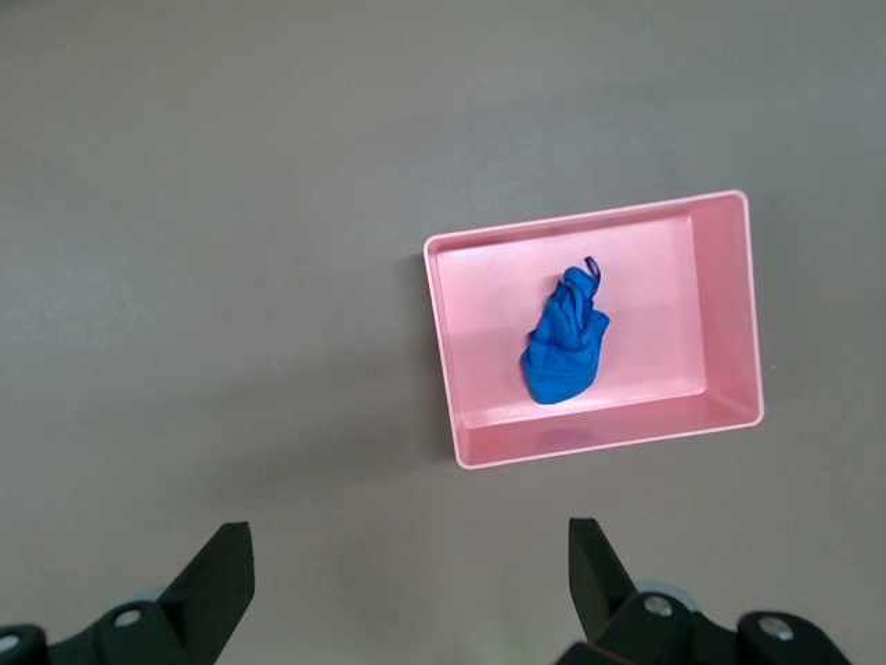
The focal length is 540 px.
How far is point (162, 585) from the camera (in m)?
0.676
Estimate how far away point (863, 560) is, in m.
0.670
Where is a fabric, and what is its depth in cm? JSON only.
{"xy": [561, 356], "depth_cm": 61.0}
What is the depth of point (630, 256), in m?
0.618
